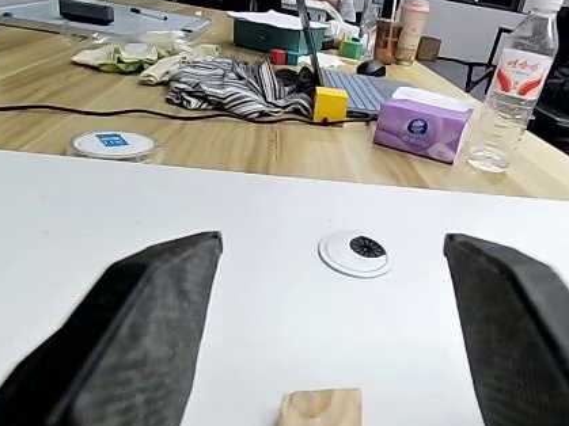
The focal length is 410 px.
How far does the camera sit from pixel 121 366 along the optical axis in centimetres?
6.1

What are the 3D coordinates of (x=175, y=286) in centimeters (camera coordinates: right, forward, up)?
(-2.0, 7.8, -1.4)

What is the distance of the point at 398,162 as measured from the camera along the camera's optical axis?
1.758 ft

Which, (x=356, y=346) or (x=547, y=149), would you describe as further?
(x=547, y=149)

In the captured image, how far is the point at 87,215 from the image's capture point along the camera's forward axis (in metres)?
0.321

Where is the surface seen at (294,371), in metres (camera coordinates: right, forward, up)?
(0.005, 0.220, -0.084)

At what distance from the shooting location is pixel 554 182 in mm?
543

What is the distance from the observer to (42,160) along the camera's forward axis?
380 mm

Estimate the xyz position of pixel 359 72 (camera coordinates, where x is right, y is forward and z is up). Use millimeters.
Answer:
(185, 991, 346)

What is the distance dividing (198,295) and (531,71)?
544mm

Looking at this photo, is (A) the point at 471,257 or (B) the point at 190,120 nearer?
(A) the point at 471,257

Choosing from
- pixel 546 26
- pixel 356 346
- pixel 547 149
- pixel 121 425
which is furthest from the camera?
pixel 547 149

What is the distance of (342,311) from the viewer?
26.3cm

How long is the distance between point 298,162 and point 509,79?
0.291 meters

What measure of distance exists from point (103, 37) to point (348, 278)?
0.797 metres

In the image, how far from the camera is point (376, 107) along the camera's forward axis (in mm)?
714

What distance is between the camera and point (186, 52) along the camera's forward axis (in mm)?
749

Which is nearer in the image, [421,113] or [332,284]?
[332,284]

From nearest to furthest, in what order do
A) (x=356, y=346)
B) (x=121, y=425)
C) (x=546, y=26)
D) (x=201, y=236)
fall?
(x=121, y=425), (x=201, y=236), (x=356, y=346), (x=546, y=26)

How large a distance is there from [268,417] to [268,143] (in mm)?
378

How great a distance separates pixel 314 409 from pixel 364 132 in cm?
49.8

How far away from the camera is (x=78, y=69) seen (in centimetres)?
66.9
